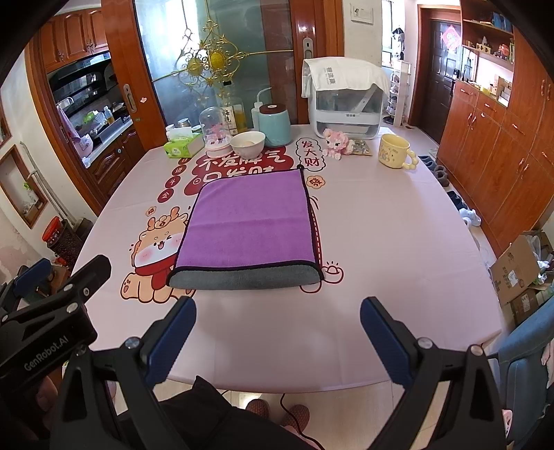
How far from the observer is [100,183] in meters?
1.160

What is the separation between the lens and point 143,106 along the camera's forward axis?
682mm

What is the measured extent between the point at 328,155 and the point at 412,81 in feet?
9.430

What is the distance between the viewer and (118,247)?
0.462 meters

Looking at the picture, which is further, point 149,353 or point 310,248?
point 310,248

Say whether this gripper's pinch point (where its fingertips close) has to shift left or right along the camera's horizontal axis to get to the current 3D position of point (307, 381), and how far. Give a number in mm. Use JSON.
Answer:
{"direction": "right", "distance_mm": 44}

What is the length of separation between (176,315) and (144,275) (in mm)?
399

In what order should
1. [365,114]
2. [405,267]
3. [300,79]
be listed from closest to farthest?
[405,267] < [365,114] < [300,79]

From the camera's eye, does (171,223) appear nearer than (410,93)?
Yes

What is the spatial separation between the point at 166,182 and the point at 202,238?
0.327m

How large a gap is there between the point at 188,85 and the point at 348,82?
0.640 meters

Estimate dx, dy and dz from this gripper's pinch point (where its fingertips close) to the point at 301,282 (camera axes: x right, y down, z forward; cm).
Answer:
(3.9, 4.0, 23.1)

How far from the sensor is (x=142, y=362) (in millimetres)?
61

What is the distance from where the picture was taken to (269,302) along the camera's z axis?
0.351 metres

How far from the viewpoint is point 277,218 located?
18.17 inches

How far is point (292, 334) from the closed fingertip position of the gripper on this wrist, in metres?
0.219

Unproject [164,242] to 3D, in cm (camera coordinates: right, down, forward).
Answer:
(-27.1, 1.1, 45.4)

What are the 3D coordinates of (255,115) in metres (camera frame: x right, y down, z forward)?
(-0.083, -0.452, 0.682)

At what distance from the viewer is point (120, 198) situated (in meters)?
0.607

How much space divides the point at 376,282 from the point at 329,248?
0.376 feet

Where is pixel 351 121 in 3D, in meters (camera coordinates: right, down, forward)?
(0.251, -0.394, 0.608)

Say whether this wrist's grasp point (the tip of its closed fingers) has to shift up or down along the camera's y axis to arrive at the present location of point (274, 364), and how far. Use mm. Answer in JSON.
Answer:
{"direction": "down", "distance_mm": 158}

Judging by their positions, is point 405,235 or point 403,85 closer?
point 405,235

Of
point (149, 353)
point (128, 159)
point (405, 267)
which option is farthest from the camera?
point (128, 159)

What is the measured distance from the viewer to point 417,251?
0.378m

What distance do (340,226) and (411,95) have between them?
10.267 feet

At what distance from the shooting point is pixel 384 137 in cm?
53.5
